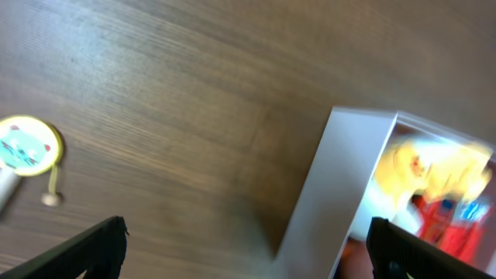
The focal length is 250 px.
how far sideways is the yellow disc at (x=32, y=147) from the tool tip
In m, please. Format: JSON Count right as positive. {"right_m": -0.186}
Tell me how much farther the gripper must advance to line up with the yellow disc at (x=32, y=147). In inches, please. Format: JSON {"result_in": 4.6}
